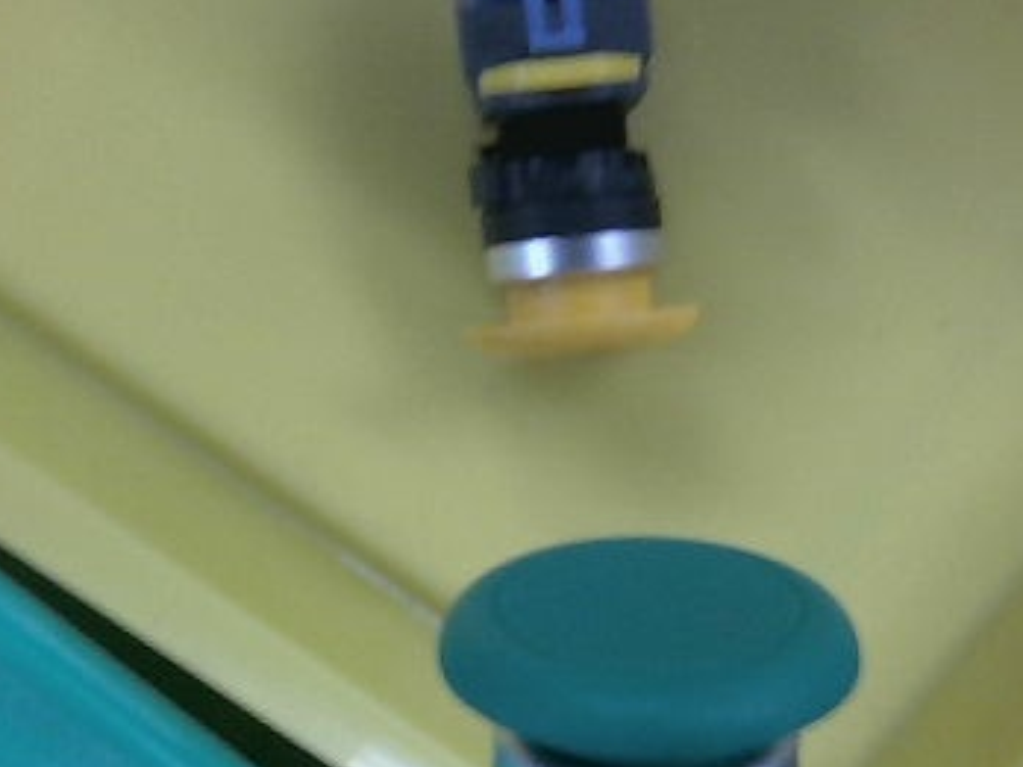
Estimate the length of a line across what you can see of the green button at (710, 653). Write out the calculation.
True size ≈ 4.0 cm
Edge pixels: (442, 653), (856, 653)
Size in pixels = 856 − 442 = 414 px
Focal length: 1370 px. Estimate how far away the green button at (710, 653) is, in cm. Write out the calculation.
Distance = focal length × true size ÷ size in pixels = 1370 × 4.0 ÷ 414 = 13.2 cm
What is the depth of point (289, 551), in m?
0.246
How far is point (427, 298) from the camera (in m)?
0.243
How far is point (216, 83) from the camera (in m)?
0.235
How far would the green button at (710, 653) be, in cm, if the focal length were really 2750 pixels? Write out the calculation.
Distance = focal length × true size ÷ size in pixels = 2750 × 4.0 ÷ 414 = 26.6 cm
